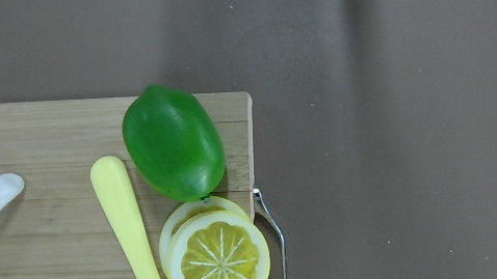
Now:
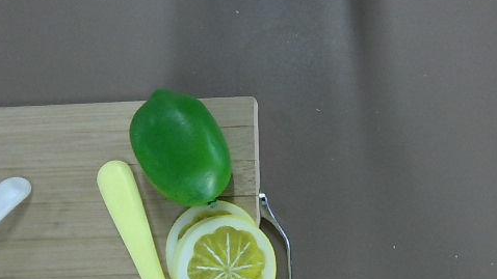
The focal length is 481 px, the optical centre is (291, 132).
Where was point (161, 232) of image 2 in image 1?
[155, 228]
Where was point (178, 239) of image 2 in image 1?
[171, 234]
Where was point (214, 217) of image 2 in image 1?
[208, 212]
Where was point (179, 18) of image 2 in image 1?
[172, 13]
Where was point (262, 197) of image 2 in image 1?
[256, 192]
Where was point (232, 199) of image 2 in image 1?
[226, 195]
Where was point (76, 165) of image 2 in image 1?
[69, 161]
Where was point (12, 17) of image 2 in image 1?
[5, 12]
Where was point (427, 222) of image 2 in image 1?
[422, 217]
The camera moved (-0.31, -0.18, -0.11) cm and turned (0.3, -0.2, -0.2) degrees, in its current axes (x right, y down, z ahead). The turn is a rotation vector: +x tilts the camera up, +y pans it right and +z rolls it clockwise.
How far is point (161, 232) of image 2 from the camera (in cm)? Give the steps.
Match in image 1: (155, 228)
Lens distortion: small
With the camera's turn undone = (155, 228) rotated by (-0.3, 0.2, 0.2) degrees = (156, 230)
Disparity in x = 156 − 161 = -5 px, too small to triangulate
Estimated depth ≈ 29.3 cm
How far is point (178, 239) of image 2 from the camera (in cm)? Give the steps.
Match in image 1: (171, 234)
Lens distortion: small
With the camera's turn undone = (171, 234) rotated by (-0.3, 0.2, 0.2) degrees = (172, 236)
Disparity in x = 172 − 178 = -6 px, too small to triangulate
Estimated depth ≈ 28.5 cm
